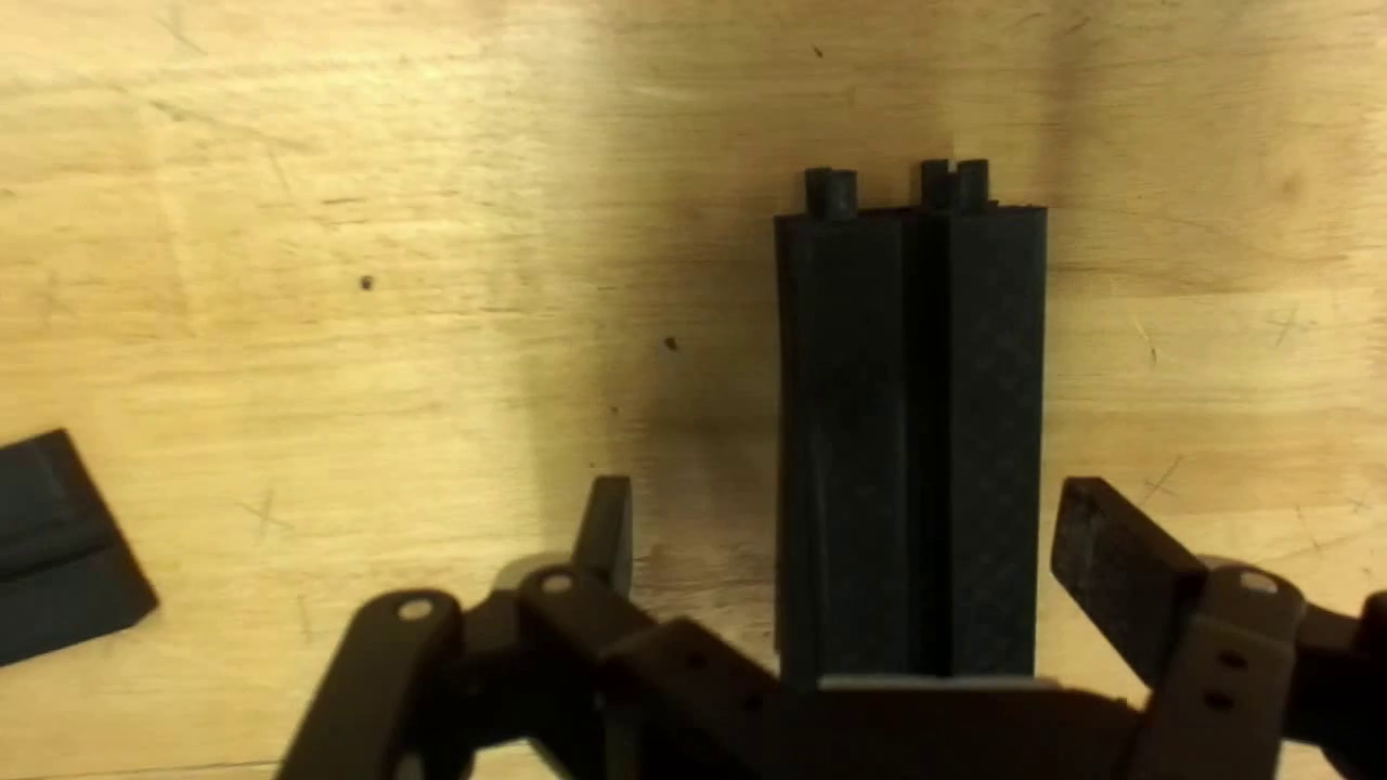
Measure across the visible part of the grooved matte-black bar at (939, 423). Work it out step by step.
True size ≈ 6.9 cm
Opposite edges: (782, 424), (1040, 423)
Apparent size = √((1040 − 782)² + (424 − 423)²) = 258 px
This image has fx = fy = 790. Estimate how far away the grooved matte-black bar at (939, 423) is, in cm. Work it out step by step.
Distance = focal length × true size / apparent size = 790 × 6.9 / 258 = 21.1 cm
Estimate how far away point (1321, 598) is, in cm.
28.6
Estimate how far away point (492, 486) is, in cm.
25.7
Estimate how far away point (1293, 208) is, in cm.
25.0
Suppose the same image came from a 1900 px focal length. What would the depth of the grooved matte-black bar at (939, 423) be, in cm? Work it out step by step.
Distance = focal length × true size / apparent size = 1900 × 6.9 / 258 = 50.8 cm
